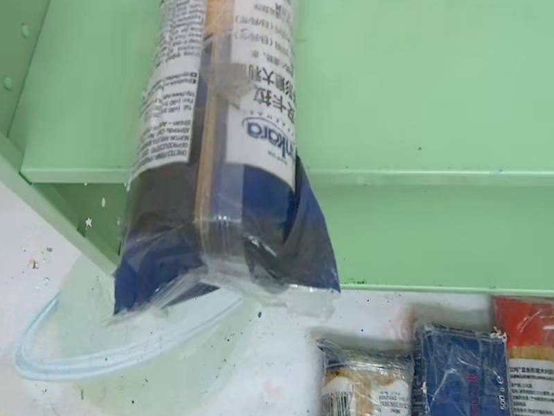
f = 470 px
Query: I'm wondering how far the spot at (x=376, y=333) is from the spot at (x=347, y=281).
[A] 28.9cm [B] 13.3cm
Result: B
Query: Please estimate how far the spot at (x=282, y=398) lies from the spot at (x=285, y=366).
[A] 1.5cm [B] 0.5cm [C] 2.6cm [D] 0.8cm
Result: C
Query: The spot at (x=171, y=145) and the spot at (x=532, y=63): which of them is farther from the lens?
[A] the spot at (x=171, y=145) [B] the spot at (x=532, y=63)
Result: B
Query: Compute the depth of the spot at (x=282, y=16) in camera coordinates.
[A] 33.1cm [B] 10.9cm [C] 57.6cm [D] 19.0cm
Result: D
